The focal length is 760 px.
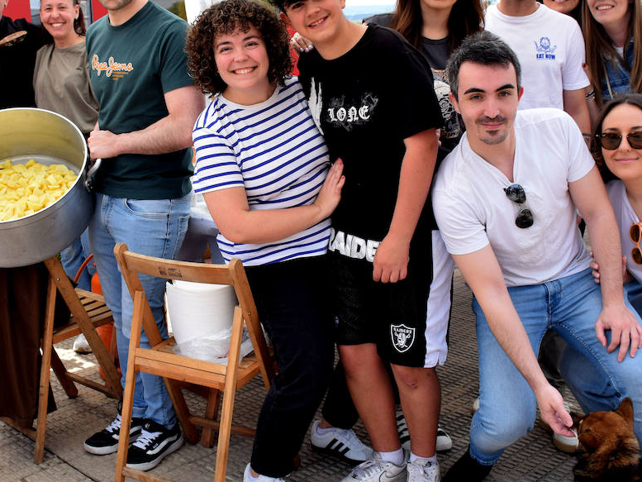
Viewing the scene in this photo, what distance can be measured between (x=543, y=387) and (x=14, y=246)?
6.00 ft

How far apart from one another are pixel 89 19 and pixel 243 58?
337 inches

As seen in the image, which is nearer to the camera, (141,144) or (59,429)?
(141,144)

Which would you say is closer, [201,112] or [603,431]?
[603,431]

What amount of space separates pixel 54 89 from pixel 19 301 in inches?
41.2

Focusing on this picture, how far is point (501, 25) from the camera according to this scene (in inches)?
127

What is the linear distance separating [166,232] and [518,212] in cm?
132

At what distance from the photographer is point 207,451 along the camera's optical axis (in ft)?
10.5

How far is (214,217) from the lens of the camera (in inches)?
100.0

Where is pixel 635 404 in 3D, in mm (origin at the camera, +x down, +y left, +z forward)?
(522, -1005, 2575)

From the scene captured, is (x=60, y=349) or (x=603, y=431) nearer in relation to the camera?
(x=603, y=431)

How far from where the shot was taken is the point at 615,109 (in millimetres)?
2592

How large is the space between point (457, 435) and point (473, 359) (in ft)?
2.86

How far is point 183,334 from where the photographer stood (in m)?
2.81

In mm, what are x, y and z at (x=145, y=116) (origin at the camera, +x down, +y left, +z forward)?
(-483, 678, 2873)

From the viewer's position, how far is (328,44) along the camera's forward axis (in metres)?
2.51

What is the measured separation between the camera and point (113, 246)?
3103 mm

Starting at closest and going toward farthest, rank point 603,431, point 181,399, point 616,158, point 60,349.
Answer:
point 603,431 → point 616,158 → point 181,399 → point 60,349

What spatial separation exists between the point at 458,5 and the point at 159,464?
219cm

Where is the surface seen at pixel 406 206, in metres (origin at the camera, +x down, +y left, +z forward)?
(-0.11, -0.28, 2.51)

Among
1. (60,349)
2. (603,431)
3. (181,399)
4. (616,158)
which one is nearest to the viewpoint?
(603,431)

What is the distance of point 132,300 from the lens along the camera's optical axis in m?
2.91

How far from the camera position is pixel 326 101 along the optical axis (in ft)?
8.34
